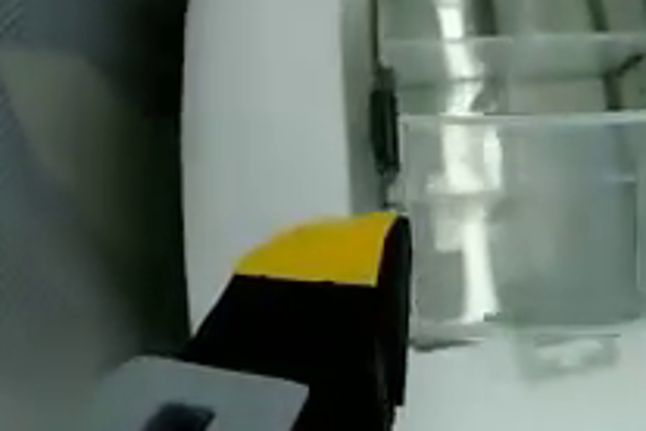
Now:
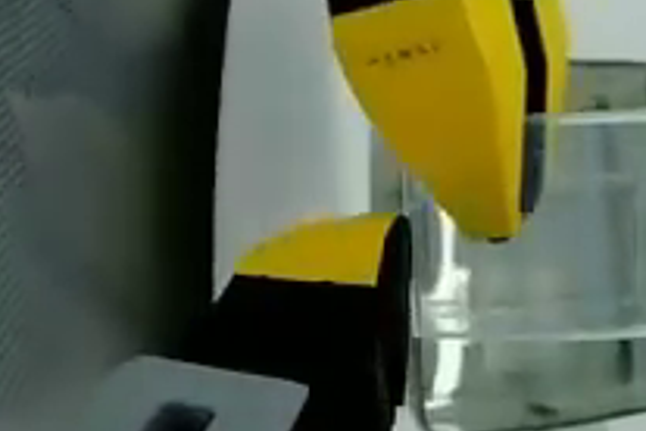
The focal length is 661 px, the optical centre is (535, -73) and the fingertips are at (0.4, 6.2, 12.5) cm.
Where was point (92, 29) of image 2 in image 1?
out of view
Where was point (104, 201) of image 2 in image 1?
[71, 122]
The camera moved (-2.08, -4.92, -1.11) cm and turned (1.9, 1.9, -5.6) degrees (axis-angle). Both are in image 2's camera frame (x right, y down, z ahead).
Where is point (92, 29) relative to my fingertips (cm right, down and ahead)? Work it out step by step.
Match in image 1: out of view, so can't triangulate
Depth: about 21.9 cm
Right of the camera: about -17.7 cm
Down from the camera: about 4.1 cm
Offset = (right, down, depth) - fingertips = (-17.7, 4.1, 21.9) - (0.4, 6.2, 12.5) = (-18.1, -2.1, 9.4) cm
If I closed now, would that point be between the fingertips? no
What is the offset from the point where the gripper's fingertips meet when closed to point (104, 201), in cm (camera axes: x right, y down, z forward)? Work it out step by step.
Match in image 1: (71, 122)
Lens distortion: too large to triangulate
Depth: about 21.1 cm
Right of the camera: about -17.6 cm
Down from the camera: about 11.2 cm
Offset = (right, down, depth) - fingertips = (-17.6, 11.2, 21.1) - (0.4, 6.2, 12.5) = (-18.0, 5.0, 8.6) cm
If I closed now, would that point be between the fingertips? no
